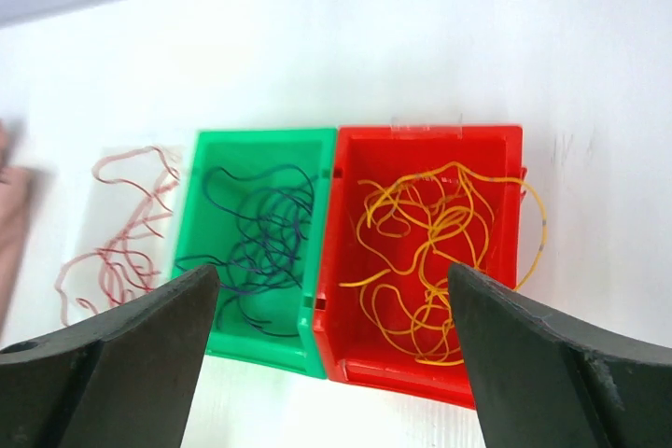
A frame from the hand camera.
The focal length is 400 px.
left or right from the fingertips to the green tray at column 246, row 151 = left
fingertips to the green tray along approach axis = 173 mm
